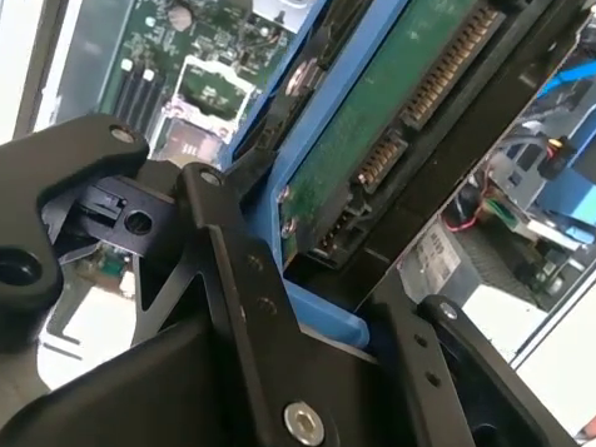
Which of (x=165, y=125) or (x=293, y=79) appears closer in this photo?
(x=293, y=79)

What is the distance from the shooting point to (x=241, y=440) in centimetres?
6.5

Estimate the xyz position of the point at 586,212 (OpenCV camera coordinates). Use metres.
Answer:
(0.206, -0.008, 0.362)

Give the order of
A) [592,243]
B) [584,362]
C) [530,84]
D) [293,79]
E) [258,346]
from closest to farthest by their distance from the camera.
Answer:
[258,346]
[530,84]
[293,79]
[592,243]
[584,362]

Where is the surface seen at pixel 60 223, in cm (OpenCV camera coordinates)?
(-4.7, 0.0, 9.6)

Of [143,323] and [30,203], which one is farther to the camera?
[143,323]

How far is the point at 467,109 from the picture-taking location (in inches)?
3.81

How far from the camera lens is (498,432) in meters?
0.100

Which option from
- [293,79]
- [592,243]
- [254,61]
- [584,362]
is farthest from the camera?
[584,362]

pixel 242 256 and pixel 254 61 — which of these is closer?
pixel 242 256

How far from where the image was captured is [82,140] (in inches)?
3.86

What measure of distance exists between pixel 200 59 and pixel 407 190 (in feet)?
1.270

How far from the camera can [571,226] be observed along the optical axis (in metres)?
0.370

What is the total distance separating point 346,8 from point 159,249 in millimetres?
94

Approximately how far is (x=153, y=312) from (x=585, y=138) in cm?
35.5

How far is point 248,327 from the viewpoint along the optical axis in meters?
0.076

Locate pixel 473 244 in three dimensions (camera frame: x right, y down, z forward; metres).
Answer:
(0.157, 0.019, 0.451)

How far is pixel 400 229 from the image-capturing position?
10.8 cm

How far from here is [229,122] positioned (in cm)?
47.2

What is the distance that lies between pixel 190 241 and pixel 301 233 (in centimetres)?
2.8

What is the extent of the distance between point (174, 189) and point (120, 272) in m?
0.462

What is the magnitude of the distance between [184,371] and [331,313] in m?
0.041

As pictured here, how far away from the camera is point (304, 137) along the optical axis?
0.132 meters
